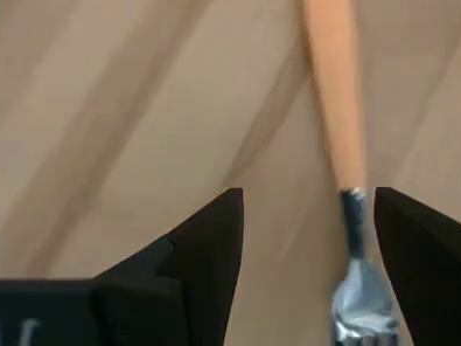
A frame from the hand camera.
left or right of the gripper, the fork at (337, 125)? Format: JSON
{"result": "right"}
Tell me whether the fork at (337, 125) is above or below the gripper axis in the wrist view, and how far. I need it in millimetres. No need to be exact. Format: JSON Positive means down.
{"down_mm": -11}
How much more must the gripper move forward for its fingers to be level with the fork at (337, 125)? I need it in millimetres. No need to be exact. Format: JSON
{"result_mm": 36}
